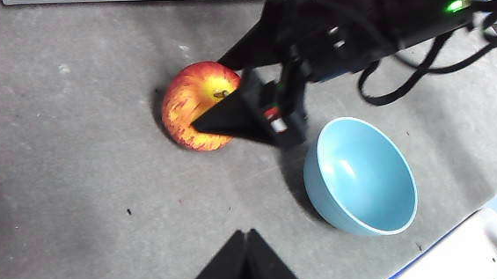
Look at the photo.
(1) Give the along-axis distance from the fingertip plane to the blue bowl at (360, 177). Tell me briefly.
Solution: About 29.4 centimetres, forward only.
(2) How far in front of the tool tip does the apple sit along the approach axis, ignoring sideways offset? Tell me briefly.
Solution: 20.8 centimetres along the approach axis.
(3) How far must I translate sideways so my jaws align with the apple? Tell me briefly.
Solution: My estimate is 4.3 centimetres left.
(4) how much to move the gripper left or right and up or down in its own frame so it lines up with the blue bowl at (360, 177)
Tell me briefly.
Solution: Shift 12.4 centimetres right and 11.8 centimetres down.
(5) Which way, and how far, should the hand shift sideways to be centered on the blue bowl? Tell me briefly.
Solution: 12.4 centimetres right.
